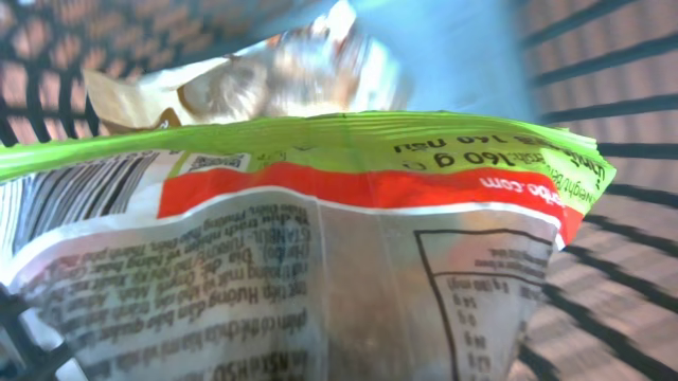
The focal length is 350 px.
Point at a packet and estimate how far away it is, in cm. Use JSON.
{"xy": [335, 61], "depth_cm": 32.1}
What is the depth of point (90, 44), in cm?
22.9
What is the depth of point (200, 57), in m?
0.314
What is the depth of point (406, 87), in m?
0.331
